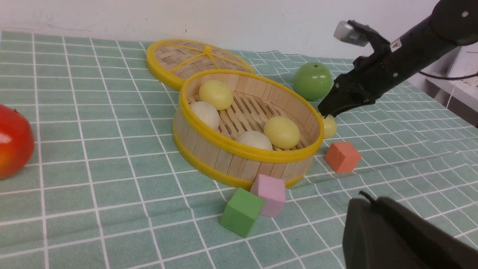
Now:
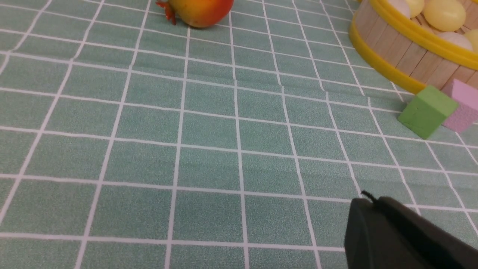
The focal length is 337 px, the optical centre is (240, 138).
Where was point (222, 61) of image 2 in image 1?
[29, 215]
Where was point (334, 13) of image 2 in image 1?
[157, 113]
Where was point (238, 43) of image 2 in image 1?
[49, 184]
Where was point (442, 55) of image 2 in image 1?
[245, 157]
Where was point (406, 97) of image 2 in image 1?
[228, 193]
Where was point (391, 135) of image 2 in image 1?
[214, 245]
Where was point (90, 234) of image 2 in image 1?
out of view
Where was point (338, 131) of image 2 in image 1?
[163, 262]
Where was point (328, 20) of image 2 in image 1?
[151, 124]
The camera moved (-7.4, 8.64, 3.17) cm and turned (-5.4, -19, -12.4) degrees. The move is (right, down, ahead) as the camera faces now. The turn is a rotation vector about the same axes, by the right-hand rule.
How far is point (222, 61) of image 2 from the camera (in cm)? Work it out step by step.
In image 1: (29, 215)
Lens distortion: small
With the camera's turn undone = (29, 215) rotated by (5.4, 19, 12.4) degrees = (156, 145)
Disparity in y = 145 - 61 = 84 px
Pixels from centre = 145 - 138 = 7 px
Depth = (focal length · move down - pixels from centre · move ahead) / disparity = (337 · 8.64 - 7 · 3.17) / 84 = (2911.68 - 22.19) / 84 = 2889.49 / 84 = 34.4 cm
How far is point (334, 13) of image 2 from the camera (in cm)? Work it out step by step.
In image 1: (157, 113)
Lens distortion: small
With the camera's turn undone = (157, 113) rotated by (5.4, 19, 12.4) degrees = (280, 77)
Disparity in y = 77 - 13 = 64 px
Pixels from centre = 77 - 138 = -61 px
Depth = (focal length · move down - pixels from centre · move ahead) / disparity = (337 · 8.64 - (-61) · 3.17) / 64 = (2911.68 - (-193.37)) / 64 = 3105.05 / 64 = 48.5 cm
